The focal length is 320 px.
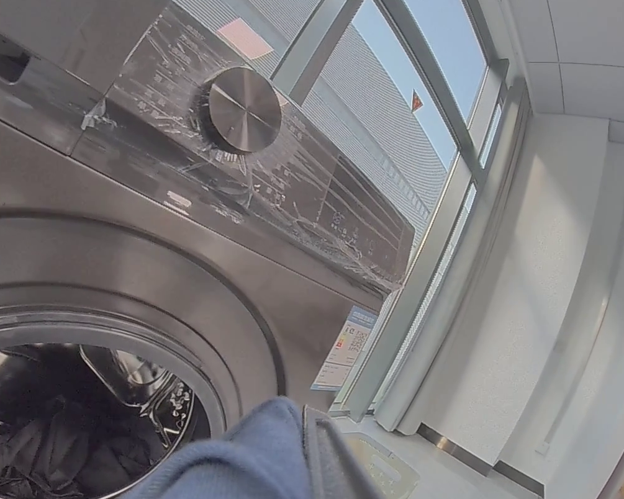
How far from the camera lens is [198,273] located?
23.3cm

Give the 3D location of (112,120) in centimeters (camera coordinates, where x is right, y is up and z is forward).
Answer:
(-11.5, 7.5, 15.7)

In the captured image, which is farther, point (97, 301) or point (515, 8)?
point (515, 8)

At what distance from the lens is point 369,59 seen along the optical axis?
1315 mm

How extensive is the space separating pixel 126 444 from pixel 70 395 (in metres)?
0.115

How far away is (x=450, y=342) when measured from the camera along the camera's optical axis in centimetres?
216.2

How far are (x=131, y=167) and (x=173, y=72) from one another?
6.6 cm

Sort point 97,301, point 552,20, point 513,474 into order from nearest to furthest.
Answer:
point 97,301 → point 552,20 → point 513,474

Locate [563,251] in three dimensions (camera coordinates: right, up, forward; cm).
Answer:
(183.0, -1.9, 200.6)

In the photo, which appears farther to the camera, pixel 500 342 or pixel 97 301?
pixel 500 342

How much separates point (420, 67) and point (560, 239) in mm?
1604

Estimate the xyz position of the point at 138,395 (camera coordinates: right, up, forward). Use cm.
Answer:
(-32.7, -28.0, 52.9)

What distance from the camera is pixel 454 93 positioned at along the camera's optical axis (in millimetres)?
1896

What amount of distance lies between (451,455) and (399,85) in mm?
2419

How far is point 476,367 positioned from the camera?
2.106 m

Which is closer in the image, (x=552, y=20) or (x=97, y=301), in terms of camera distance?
(x=97, y=301)

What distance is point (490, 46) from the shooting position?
6.646 ft

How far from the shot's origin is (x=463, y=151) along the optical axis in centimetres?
212.3

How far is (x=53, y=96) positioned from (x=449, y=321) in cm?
232.3

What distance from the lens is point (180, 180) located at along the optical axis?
197 millimetres

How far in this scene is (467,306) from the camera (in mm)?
2248

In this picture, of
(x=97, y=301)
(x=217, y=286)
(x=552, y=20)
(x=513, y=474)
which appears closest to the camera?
(x=97, y=301)

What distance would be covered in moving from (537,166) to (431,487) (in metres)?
2.415
